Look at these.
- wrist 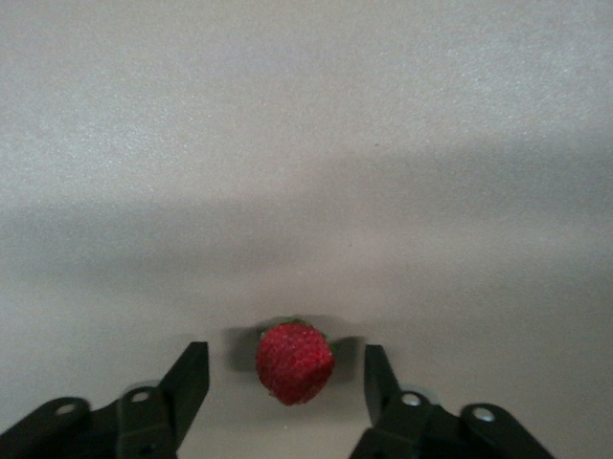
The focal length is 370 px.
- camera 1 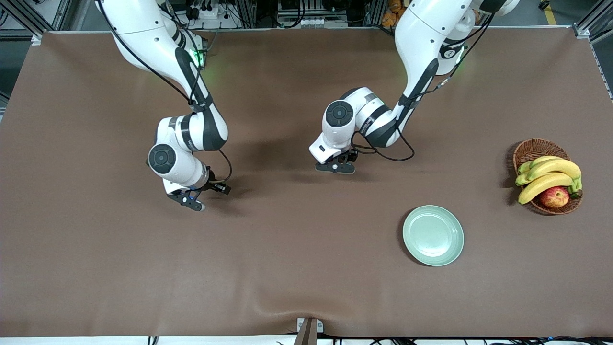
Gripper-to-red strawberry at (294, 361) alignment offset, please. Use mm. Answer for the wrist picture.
5 millimeters to the right; 17 millimeters up
